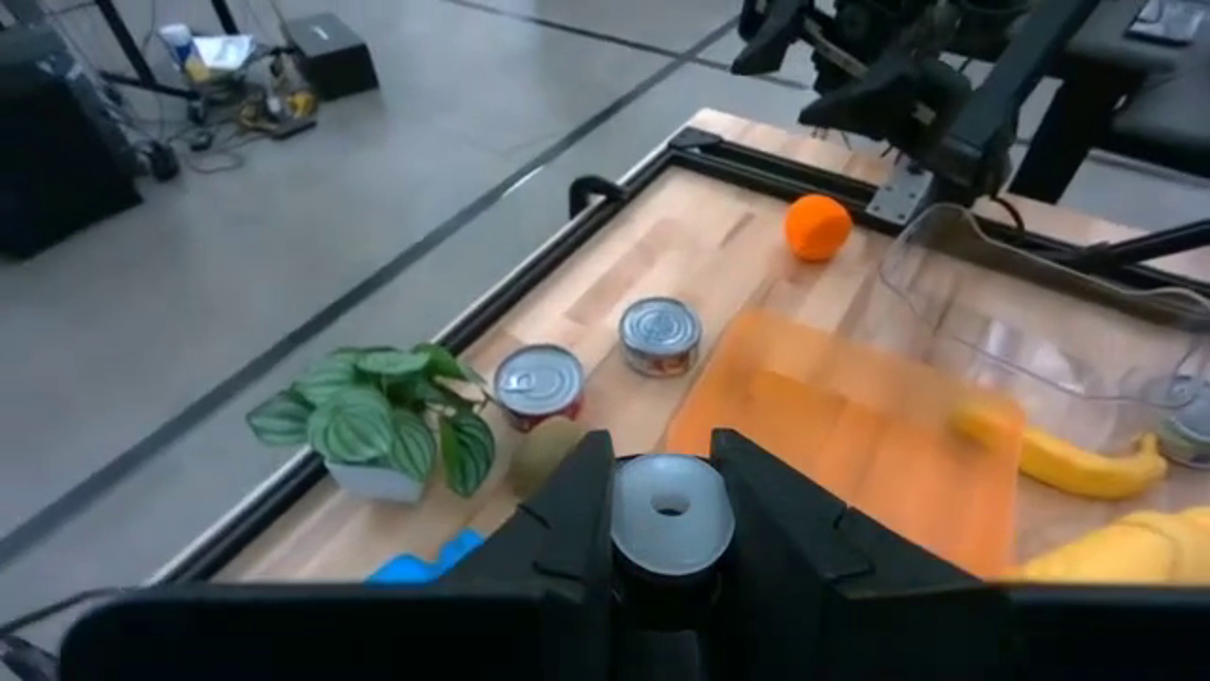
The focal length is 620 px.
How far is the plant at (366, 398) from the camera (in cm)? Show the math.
Real span ≈ 14.2 cm
Endpoints: (296, 381), (489, 430)
Apparent span = √((489 - 296)² + (430 - 381)²) = 199 px
Depth = focal length × real span / apparent span = 620 × 14.2 / 199 = 44.2 cm
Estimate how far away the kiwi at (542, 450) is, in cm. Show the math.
Real span ≈ 7.1 cm
Endpoints: (513, 485), (568, 420)
Apparent span = √((568 - 513)² + (485 - 420)²) = 85 px
Depth = focal length × real span / apparent span = 620 × 7.1 / 85 = 51.8 cm
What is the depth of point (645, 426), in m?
0.580
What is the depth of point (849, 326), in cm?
66.7
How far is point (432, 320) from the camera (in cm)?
185.1
